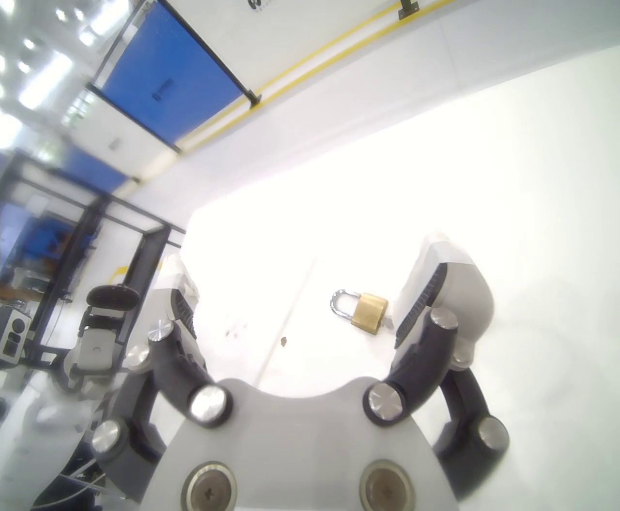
What would you say the width of the padlock is (cm)?
Answer: 4.2
Give me the depth of the padlock. Report lengths in cm.
Answer: 28.8
